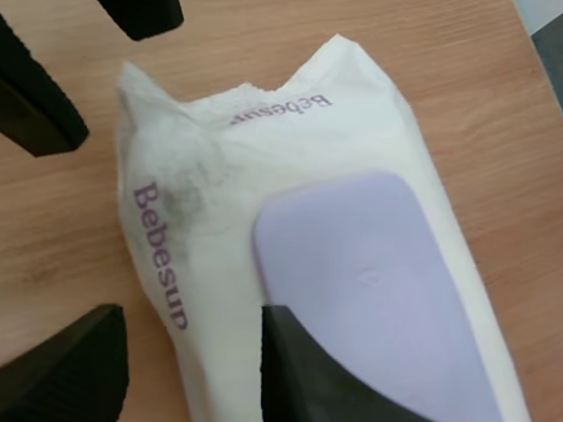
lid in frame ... Yes.
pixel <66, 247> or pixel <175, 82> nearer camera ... Pixel <66, 247>.
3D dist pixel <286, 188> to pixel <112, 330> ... 7.7cm.
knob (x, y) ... No knob visible.
